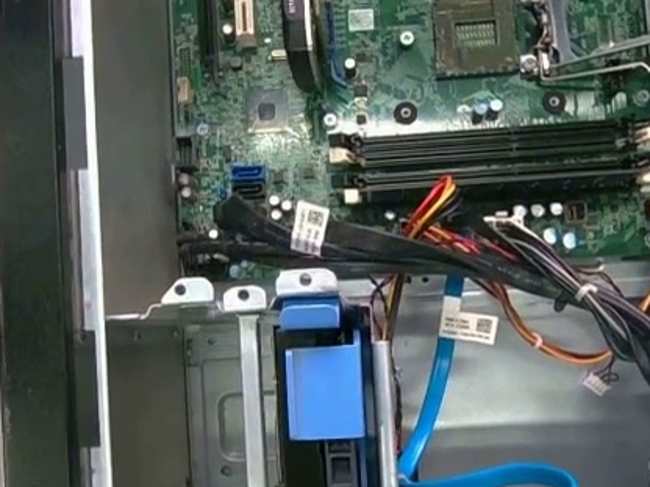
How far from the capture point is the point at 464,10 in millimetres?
328

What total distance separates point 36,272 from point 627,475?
0.297m

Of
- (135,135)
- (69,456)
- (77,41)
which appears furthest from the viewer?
(135,135)

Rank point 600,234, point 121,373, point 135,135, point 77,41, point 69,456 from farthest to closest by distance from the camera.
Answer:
point 600,234 > point 135,135 > point 121,373 > point 77,41 > point 69,456

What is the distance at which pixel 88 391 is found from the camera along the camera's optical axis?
0.164 meters

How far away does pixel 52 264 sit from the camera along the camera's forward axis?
164 mm

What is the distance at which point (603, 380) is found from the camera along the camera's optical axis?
0.312m

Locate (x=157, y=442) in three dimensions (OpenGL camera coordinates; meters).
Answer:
(-0.073, -0.087, -0.264)

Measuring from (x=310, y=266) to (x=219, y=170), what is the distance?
0.323 ft

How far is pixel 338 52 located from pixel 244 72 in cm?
5.0

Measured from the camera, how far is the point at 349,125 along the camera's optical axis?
32.5cm

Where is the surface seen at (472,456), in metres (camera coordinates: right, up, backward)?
(0.078, -0.112, -0.316)

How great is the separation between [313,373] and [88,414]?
0.204 ft

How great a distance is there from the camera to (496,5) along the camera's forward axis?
1.071ft

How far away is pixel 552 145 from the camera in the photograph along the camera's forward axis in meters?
0.309

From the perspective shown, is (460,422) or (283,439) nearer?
(283,439)

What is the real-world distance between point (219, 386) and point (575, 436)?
0.189 meters

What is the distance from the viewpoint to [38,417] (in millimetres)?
159

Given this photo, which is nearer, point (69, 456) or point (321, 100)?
point (69, 456)

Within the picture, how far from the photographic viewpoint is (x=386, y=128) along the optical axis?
1.062 ft

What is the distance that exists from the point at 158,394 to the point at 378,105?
18.0 centimetres

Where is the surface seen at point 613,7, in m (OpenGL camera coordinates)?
(0.145, 0.119, -0.322)

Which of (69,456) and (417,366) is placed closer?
(69,456)
